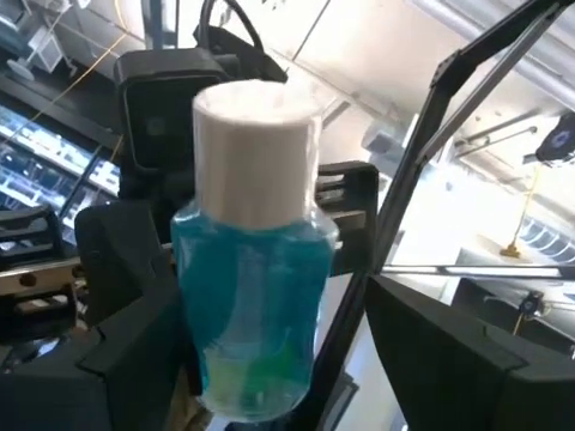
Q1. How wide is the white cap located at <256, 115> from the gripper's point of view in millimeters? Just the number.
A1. 23

